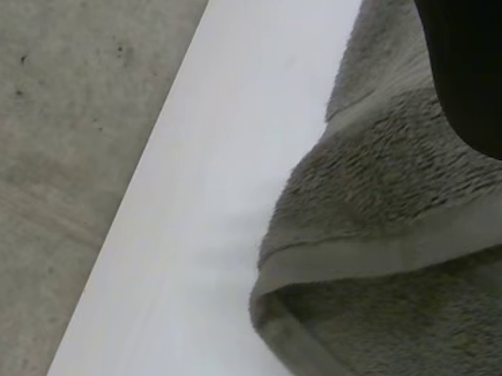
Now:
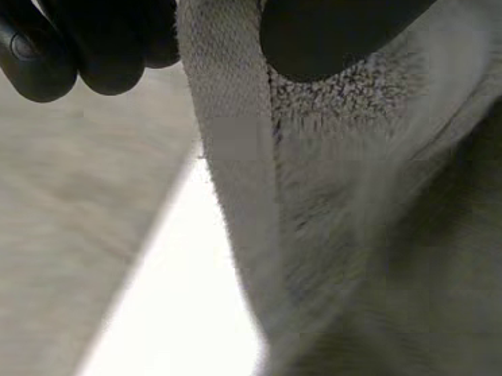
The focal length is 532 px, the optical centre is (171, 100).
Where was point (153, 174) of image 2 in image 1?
[111, 152]
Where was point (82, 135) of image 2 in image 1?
[29, 114]
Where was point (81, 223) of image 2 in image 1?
[36, 208]
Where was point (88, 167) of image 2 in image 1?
[38, 148]
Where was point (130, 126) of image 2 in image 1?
[80, 102]
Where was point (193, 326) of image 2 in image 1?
[164, 281]
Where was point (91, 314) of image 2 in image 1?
[57, 310]
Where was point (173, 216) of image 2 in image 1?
[136, 190]
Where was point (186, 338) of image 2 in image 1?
[158, 296]
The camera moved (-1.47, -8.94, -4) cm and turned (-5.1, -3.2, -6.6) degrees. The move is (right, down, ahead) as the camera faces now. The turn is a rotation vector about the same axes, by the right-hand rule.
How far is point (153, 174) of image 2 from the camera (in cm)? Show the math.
Match in image 1: (111, 152)
Lens distortion: small
Without the rotation = (111, 152) rotated by (5.1, 3.2, 6.6) degrees = (138, 99)
Disparity in y = 99 - 174 = -75 px
Pixels from centre = 99 - 100 = -1 px
Depth = (focal length * move down - pixels from centre * move ahead) / disparity = (532 * (-8.94) - (-1) * (-4)) / (-75) = (-4756.08 - 4) / (-75) = -4760.08 / (-75) = 63.5 cm
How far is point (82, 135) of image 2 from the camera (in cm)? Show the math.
Match in image 1: (29, 114)
Lens distortion: small
Without the rotation = (29, 114) rotated by (5.1, 3.2, 6.6) degrees = (62, 52)
Disparity in y = 52 - 135 = -83 px
Pixels from centre = 52 - 100 = -48 px
Depth = (focal length * move down - pixels from centre * move ahead) / disparity = (532 * (-8.94) - (-48) * (-4)) / (-83) = (-4756.08 - 192) / (-83) = -4948.08 / (-83) = 59.6 cm
